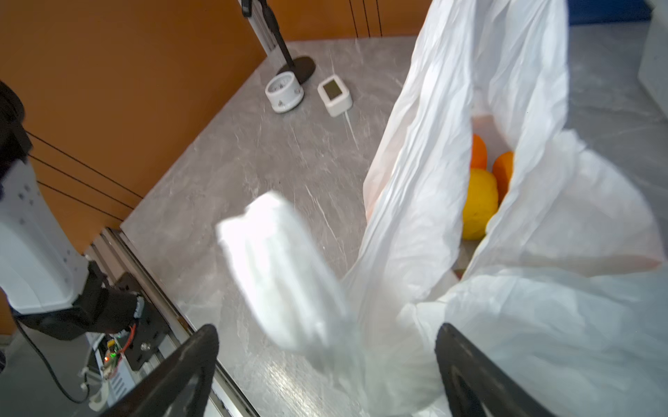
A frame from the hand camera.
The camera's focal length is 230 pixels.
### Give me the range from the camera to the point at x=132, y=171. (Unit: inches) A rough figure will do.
Approximately 24 inches.

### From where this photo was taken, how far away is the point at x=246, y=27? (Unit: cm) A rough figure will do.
Close to 72 centimetres.

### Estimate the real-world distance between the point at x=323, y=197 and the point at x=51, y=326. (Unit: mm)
387 millimetres or so.

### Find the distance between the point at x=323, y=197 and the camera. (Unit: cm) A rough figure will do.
That's 40 centimetres.

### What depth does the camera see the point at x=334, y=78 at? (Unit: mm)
It's about 513 millimetres away.

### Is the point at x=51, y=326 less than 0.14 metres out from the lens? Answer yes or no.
No

